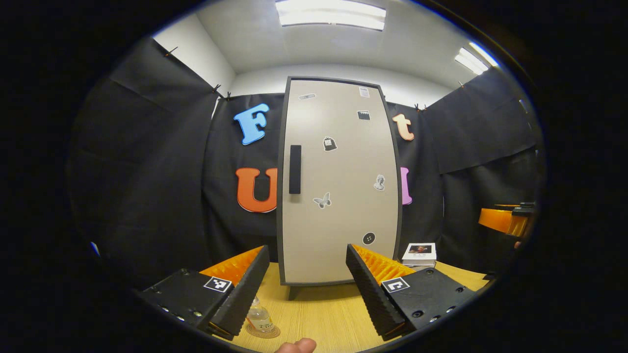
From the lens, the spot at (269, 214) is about 80.9 cm away.
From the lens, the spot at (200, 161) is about 81.0 cm away.
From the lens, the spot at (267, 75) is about 154.5 cm away.
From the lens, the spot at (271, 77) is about 153.6 cm away.
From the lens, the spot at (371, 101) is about 50.0 cm away.
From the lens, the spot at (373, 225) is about 43.0 cm away.
